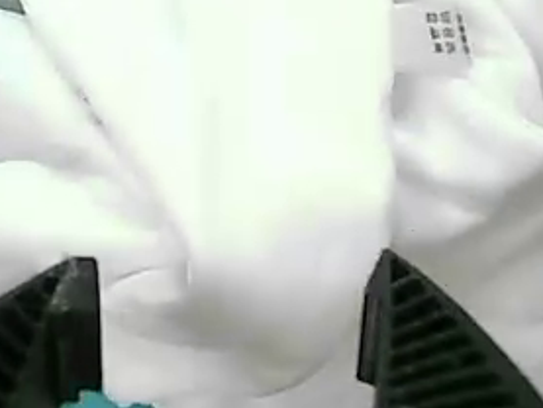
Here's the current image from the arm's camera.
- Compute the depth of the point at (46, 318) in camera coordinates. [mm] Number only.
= 112
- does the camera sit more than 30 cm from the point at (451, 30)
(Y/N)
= N.
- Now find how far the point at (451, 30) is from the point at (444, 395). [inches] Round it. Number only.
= 5
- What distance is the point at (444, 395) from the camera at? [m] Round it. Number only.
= 0.10
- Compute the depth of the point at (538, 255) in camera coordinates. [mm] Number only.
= 256
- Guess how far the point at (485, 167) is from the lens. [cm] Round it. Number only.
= 20
